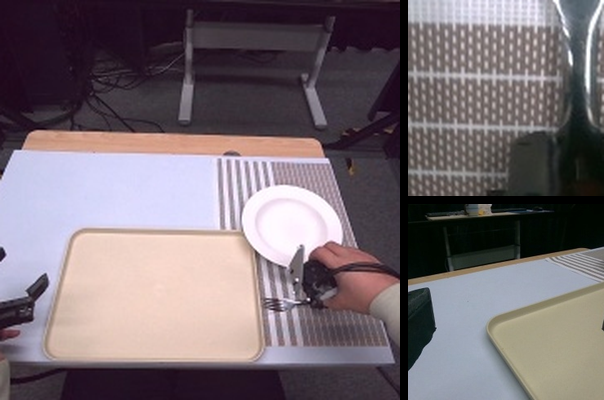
- Find the depth of the point at (454,42). (in inches) Return JSON.
- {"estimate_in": 4.2}
- How far is the fork near (577,24) from me, looking through this camera in inches? Return JSON.
- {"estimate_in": 4.0}
- What's the z-distance of the point at (530,55) from the camera in inches? Return JSON.
- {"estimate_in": 4.2}
